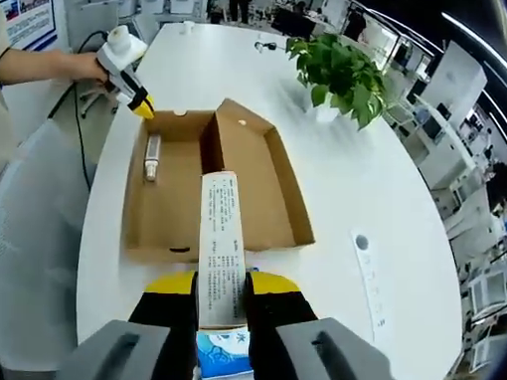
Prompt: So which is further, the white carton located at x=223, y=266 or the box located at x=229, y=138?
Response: The box

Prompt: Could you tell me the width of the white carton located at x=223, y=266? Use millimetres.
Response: 27 mm

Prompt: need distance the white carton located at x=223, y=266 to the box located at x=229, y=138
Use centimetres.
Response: 32.2 cm

